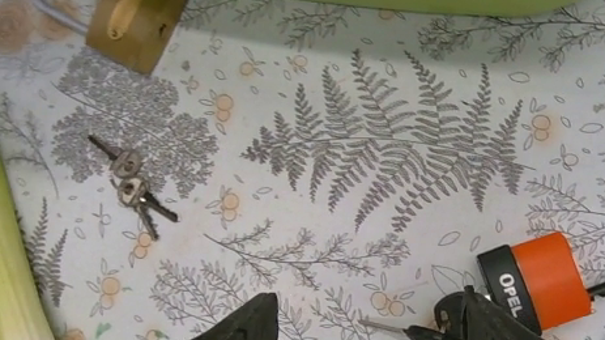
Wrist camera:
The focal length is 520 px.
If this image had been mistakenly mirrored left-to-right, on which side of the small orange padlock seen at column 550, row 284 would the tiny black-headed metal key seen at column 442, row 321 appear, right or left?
Right.
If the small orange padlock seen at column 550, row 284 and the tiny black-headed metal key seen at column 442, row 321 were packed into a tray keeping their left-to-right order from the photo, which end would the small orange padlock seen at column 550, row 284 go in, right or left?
Right.
